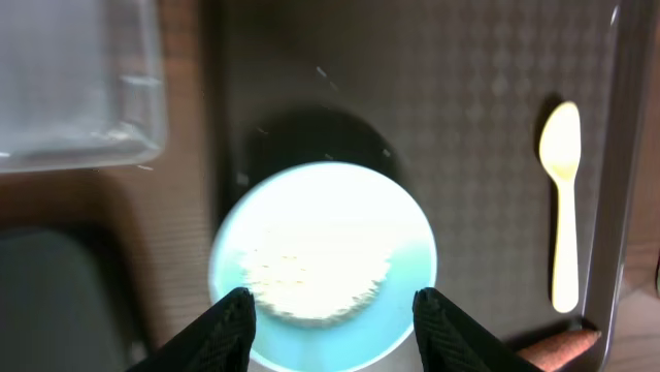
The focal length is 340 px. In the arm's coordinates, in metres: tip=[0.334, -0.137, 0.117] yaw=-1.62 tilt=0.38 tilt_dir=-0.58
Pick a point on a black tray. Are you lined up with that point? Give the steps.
Black tray: pixel (438, 75)
Where the gripper would land: (293, 217)
Error right in the image: about 0.098 m
Error up in the image: about 0.091 m
Image right, in the arm's axes = (cos(yaw), sin(yaw)) = (cos(-1.62), sin(-1.62)) = (-0.049, -0.999)
Image up, in the arm's axes = (-sin(yaw), cos(yaw)) = (0.999, -0.049)
Move = error right * image right + error up * image up = 0.098 * (-0.049, -0.999) + 0.091 * (0.999, -0.049) = (0.086, -0.102) m
Target = tip + move = (0.334, -0.137) + (0.086, -0.102) = (0.420, -0.239) m
Distance to move = sqrt(0.086^2 + (-0.102)^2) = 0.133 m
Lined up (within 0.02 m)? 0.133 >= 0.02, so no
